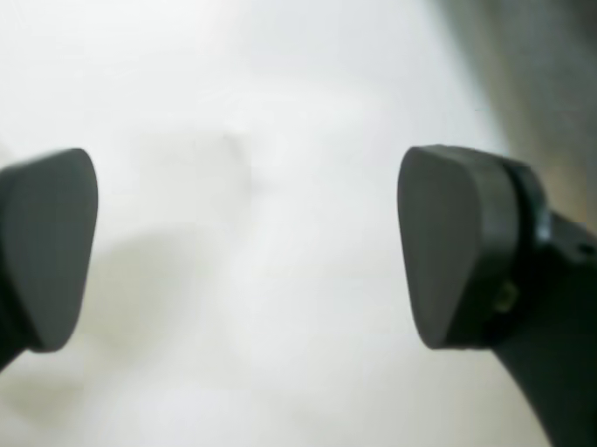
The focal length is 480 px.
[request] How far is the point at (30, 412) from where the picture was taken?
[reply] about 17.9 cm
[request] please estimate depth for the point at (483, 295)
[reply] about 7.7 cm
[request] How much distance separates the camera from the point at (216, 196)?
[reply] about 18.7 cm
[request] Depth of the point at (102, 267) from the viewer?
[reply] about 18.0 cm
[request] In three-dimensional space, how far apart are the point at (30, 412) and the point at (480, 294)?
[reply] about 17.9 cm
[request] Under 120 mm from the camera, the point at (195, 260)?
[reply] no
